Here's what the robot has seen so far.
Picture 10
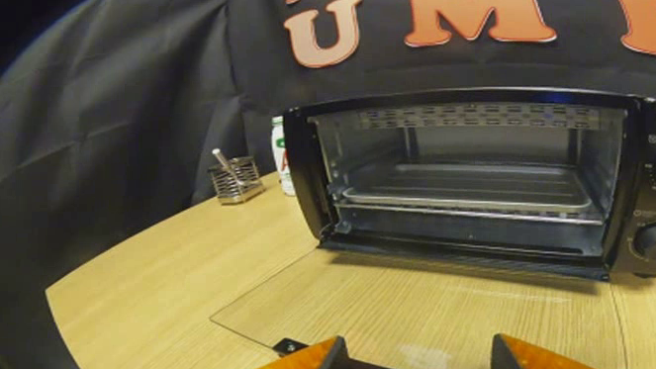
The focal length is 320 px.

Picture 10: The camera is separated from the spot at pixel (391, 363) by 20 cm.
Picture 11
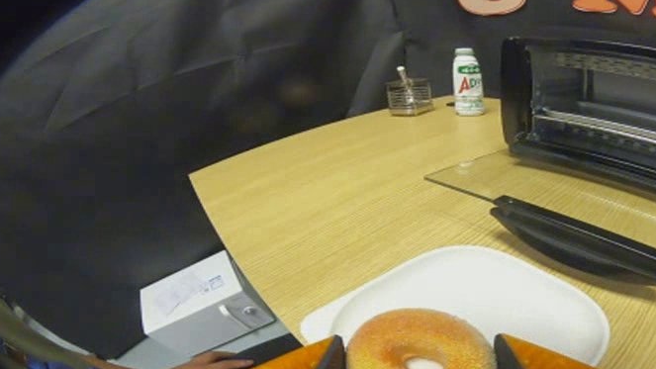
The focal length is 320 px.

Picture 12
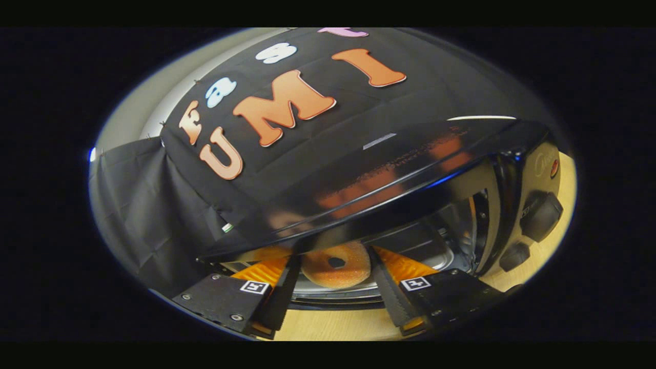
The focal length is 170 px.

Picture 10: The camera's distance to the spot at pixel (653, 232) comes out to 14 cm.
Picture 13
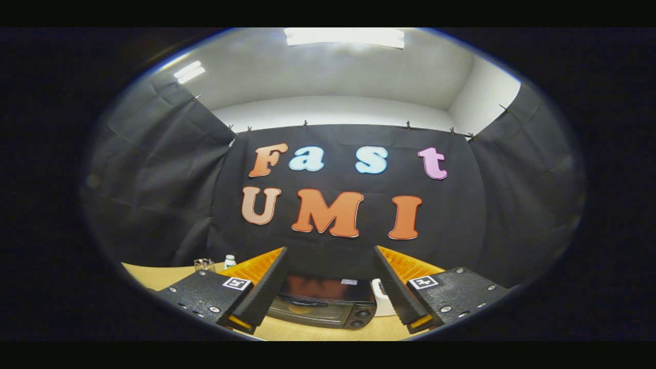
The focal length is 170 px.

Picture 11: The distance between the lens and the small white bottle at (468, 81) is 72 cm.
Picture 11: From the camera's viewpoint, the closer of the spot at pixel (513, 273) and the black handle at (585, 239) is the black handle at (585, 239).
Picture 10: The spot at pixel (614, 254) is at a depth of 18 cm.
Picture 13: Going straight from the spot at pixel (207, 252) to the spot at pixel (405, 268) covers 126 cm.
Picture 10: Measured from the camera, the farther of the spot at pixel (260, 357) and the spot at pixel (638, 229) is the spot at pixel (260, 357).
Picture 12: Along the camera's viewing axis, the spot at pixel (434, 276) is 7 cm out.
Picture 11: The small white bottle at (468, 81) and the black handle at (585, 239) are 68 cm apart.
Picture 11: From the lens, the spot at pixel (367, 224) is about 36 cm away.
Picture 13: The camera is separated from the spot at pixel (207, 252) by 81 cm.
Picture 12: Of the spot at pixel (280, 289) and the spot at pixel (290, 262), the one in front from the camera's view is the spot at pixel (280, 289).
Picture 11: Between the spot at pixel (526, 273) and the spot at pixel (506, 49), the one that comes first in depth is the spot at pixel (526, 273).
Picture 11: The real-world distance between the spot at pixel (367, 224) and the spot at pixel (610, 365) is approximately 29 cm.
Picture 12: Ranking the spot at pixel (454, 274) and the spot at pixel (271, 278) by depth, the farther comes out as the spot at pixel (271, 278).
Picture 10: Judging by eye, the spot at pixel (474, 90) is 23 cm from the camera.
